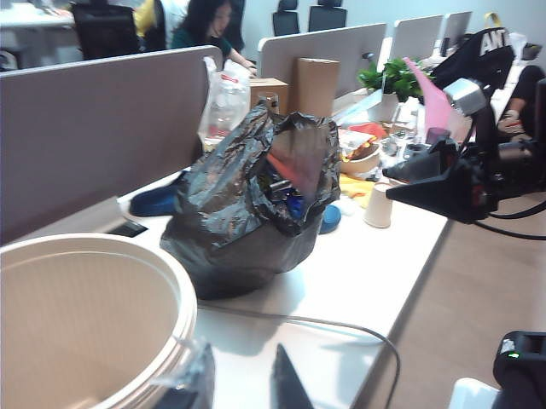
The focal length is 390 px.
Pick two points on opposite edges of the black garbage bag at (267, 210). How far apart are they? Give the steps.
Physical size ≈ 23.8 cm
Edges: (212, 152), (308, 254)
Apparent size = √((308 − 212)² + (254 − 152)²) = 140 px
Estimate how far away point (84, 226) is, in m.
0.870
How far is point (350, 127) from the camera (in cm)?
130.7
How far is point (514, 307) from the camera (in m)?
1.886
